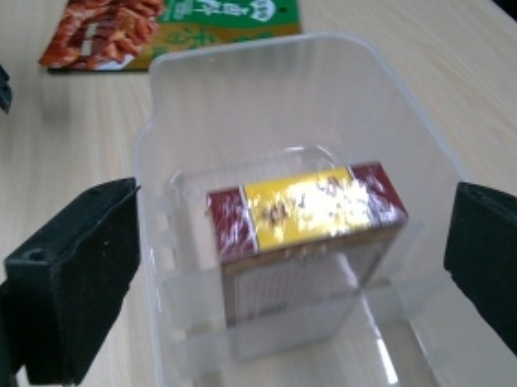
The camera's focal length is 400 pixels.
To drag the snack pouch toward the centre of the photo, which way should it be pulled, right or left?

right

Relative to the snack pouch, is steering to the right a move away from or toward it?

away from

